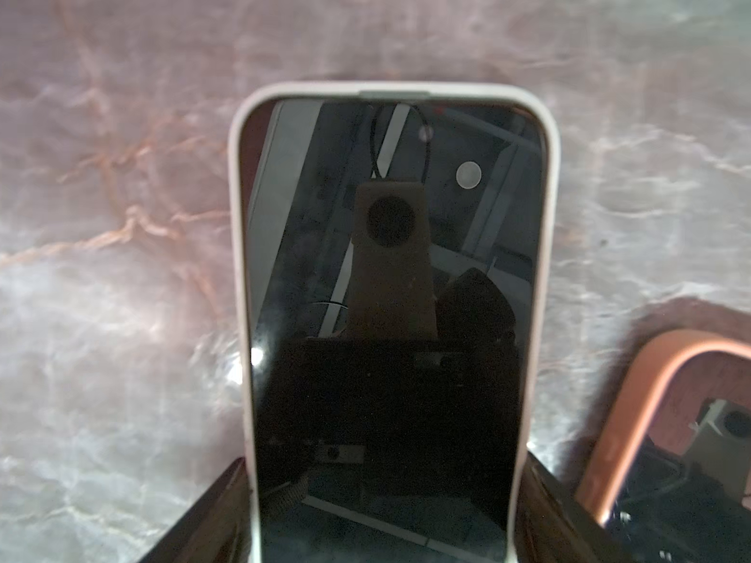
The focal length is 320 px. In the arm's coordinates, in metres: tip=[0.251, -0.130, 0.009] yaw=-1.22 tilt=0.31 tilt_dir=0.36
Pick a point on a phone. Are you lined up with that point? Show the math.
Phone: pixel (713, 482)
Going straight down, the gripper lands at: (382, 463)
Error right in the image ≈ 0.089 m
Error up in the image ≈ 0.002 m
Image right, in the arm's axes = (cos(yaw), sin(yaw)) = (cos(-1.22), sin(-1.22)) = (0.344, -0.939)
Image up, in the arm's axes = (-sin(yaw), cos(yaw)) = (0.939, 0.344)
Move = error right × image right + error up × image up = 0.089 × (0.344, -0.939) + 0.002 × (0.939, 0.344) = (0.032, -0.083) m
Target = tip + move = (0.251, -0.130) + (0.032, -0.083) = (0.283, -0.213) m
Distance to move = √(0.032² + (-0.083)²) = 0.089 m
Lined up (within 0.02 m)? 0.089 ≥ 0.02, so no
